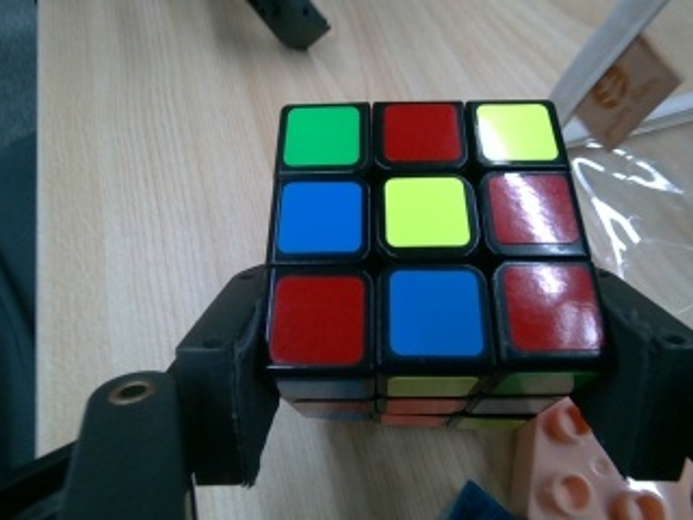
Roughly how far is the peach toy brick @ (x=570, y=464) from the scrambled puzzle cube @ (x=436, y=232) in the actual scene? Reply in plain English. Straight-line distance, the peach toy brick @ (x=570, y=464) to the scrambled puzzle cube @ (x=436, y=232): 6.9 centimeters.
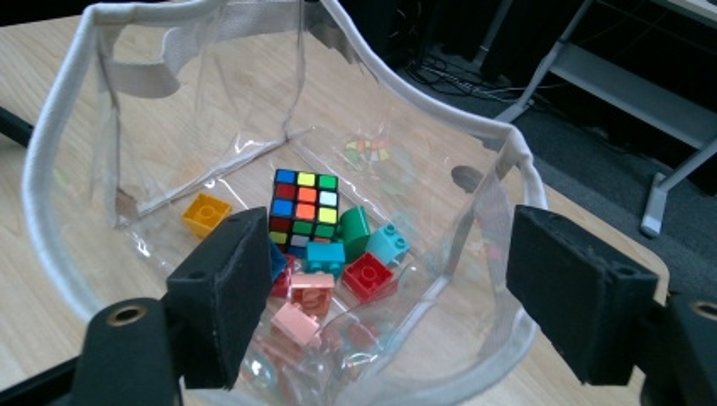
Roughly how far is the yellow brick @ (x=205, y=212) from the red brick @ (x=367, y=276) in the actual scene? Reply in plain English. Straight-line distance, the yellow brick @ (x=205, y=212) to the red brick @ (x=367, y=276): 15.3 centimeters.
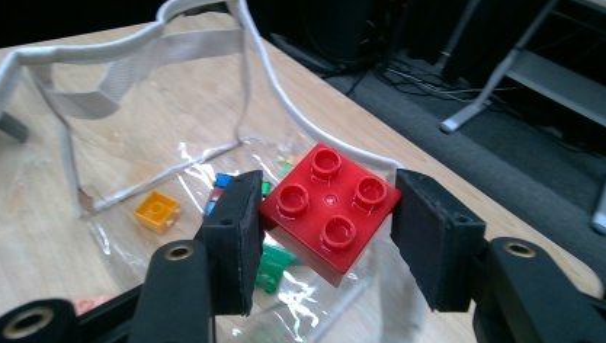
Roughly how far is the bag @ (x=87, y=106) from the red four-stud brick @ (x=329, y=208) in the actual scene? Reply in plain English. Straight-line distance, the bag @ (x=87, y=106) to the red four-stud brick @ (x=329, y=208): 19.1 centimeters.
